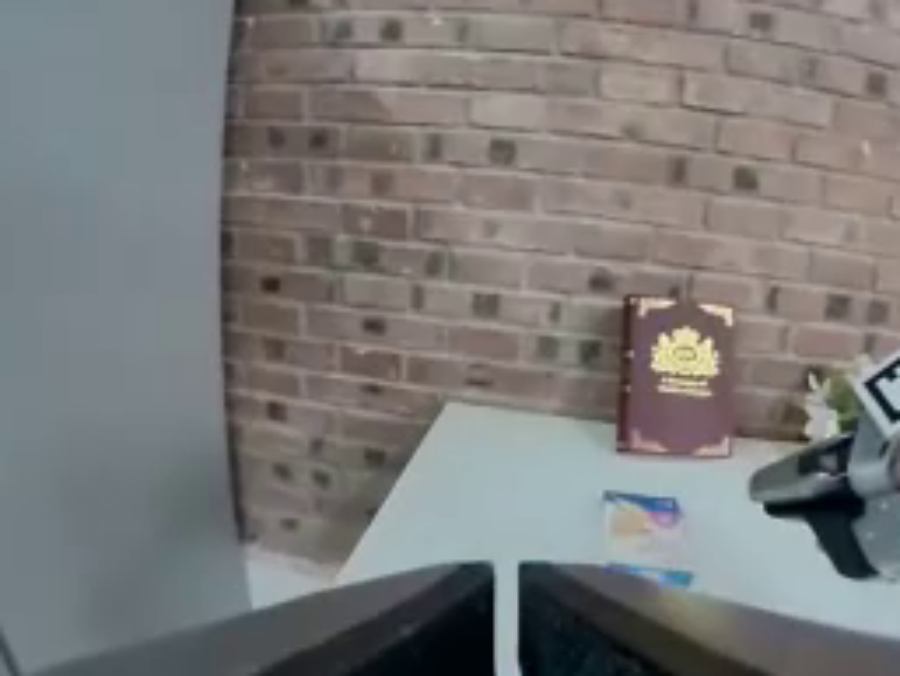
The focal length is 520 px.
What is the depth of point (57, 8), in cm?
40.4
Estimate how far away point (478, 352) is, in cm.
83.0
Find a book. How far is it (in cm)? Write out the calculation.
Position in the image: (681, 380)
Opposite edges: (674, 452), (681, 298)
Size in the image = sqrt((681 - 674)**2 + (452 - 298)**2) = 154 px
True size ~ 21.8 cm
Distance from the camera = focal length * true size / size in the image = 520 * 21.8 / 154 = 73.6 cm
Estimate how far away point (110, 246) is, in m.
0.541
